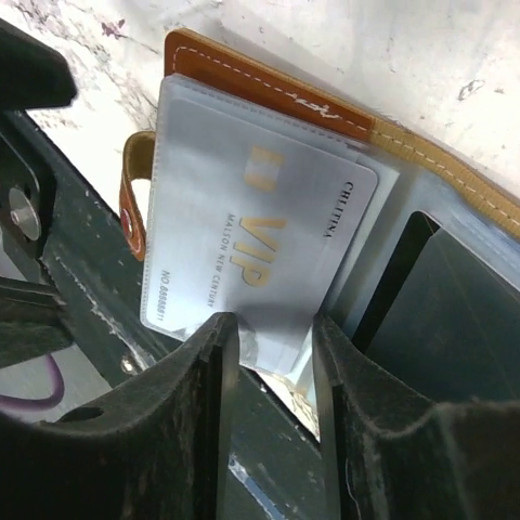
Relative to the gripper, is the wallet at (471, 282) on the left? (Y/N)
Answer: N
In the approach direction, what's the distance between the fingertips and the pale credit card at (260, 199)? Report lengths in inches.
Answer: About 0.4 in
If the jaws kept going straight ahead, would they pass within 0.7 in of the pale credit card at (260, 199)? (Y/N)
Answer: N
